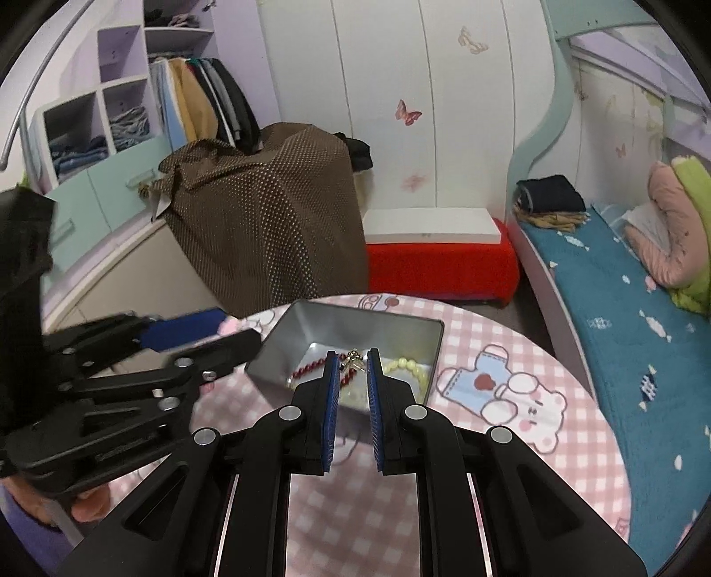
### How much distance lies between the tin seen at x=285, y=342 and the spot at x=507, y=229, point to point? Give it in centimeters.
About 135.8 centimeters apart.

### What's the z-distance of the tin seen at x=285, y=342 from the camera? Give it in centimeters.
Approximately 25.8 centimeters.

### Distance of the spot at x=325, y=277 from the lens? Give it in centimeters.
Estimated at 84.4 centimeters.

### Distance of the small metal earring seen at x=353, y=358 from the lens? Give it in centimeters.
Close to 13.6 centimeters.

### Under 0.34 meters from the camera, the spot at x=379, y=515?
yep

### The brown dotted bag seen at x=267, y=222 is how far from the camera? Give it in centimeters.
The camera is 67.9 centimeters from the brown dotted bag seen at x=267, y=222.

